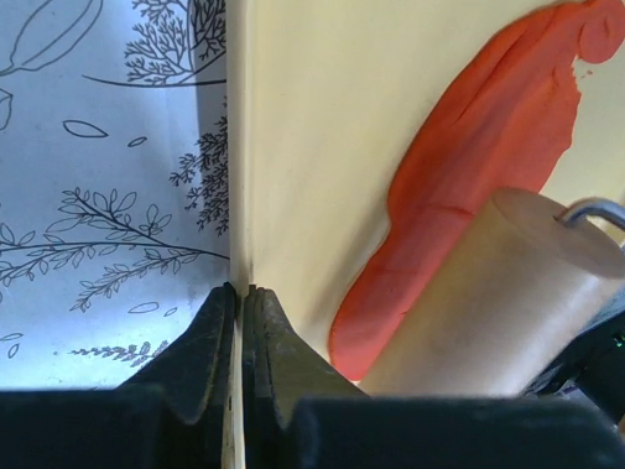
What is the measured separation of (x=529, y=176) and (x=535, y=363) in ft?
0.236

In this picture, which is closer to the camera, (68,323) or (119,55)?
(119,55)

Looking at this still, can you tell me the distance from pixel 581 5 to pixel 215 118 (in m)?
0.109

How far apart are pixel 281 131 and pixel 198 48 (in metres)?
0.030

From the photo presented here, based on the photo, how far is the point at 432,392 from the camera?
16.2 cm

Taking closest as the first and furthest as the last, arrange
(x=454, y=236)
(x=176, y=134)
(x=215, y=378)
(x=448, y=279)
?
(x=215, y=378)
(x=176, y=134)
(x=448, y=279)
(x=454, y=236)

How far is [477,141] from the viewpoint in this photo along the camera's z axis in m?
0.165

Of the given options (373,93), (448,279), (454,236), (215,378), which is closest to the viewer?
(215,378)

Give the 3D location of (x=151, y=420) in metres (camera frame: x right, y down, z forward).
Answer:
(-0.010, 0.012, 0.033)

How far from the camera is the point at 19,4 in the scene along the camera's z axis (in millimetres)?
77

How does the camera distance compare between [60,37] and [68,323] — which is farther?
[68,323]

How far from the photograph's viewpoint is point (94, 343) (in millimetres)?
139

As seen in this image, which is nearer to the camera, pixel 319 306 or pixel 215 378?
pixel 215 378

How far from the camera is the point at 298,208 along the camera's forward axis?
145 millimetres

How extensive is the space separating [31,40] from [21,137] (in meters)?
0.018

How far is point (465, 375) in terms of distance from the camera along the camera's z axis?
0.508ft

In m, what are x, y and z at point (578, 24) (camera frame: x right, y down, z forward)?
(0.074, -0.059, 0.157)

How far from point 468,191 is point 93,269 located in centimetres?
11.7

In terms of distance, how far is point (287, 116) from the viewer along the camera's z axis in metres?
0.122

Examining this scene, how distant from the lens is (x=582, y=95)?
18.7cm

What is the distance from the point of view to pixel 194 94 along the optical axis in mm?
106

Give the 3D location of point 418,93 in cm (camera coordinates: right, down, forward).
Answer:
(2.7, -3.7, 14.2)

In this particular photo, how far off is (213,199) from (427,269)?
0.091 metres
